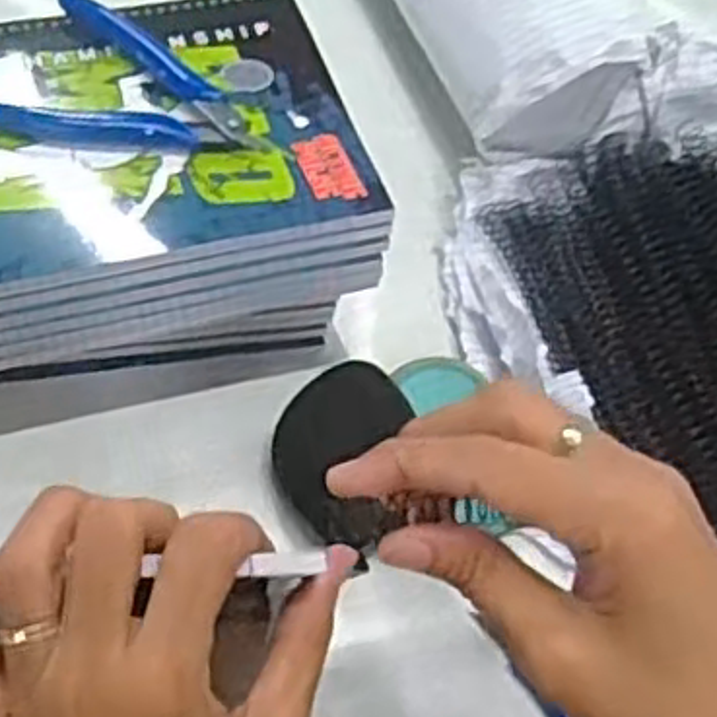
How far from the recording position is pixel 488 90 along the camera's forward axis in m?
0.579

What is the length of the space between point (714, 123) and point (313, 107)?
8.89 inches

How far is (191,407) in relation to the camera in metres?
0.500

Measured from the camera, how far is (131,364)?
48.7 cm

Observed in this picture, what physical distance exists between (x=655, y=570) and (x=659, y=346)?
0.881 ft

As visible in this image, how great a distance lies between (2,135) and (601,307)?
11.55 inches

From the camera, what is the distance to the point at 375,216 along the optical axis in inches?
18.65

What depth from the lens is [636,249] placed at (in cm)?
56.9

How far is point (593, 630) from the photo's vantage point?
293mm

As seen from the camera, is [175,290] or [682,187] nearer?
[175,290]

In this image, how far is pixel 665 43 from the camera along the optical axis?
0.595 m

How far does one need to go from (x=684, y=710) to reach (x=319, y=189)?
0.268 meters

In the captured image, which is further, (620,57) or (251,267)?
(620,57)

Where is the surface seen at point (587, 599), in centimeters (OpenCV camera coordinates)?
(6.2, 6.6, 30.2)

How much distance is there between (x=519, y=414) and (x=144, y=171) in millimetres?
222

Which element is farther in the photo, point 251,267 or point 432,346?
point 432,346

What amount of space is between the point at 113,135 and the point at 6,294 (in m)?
0.089

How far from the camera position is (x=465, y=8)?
1.930 ft

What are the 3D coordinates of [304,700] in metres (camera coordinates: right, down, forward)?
(-0.015, 0.098, 0.306)

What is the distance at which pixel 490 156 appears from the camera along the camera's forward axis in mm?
606

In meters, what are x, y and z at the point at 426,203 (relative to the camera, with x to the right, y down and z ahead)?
(0.034, -0.081, 0.600)
